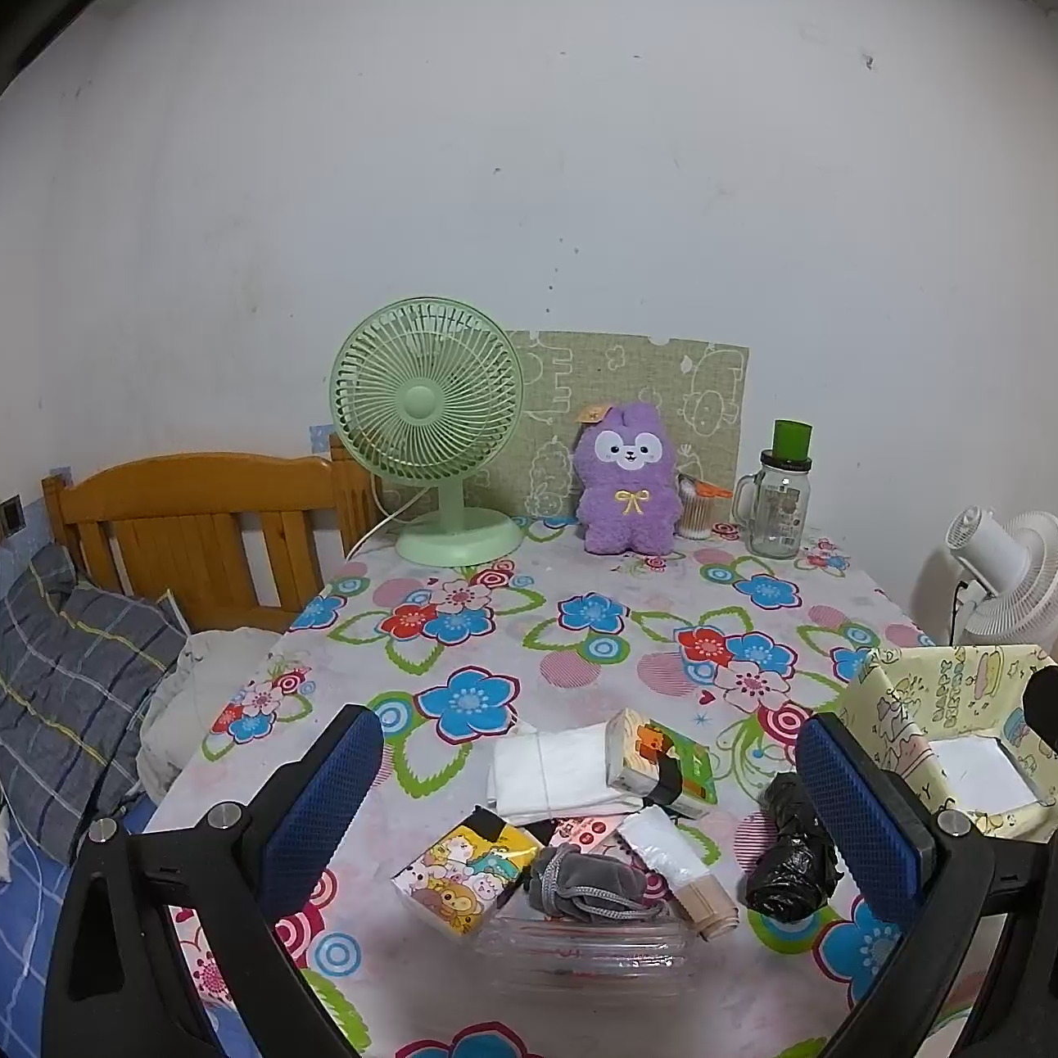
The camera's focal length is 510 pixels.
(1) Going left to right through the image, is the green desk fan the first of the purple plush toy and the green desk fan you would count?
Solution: Yes.
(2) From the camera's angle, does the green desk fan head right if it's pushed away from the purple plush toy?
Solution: No.
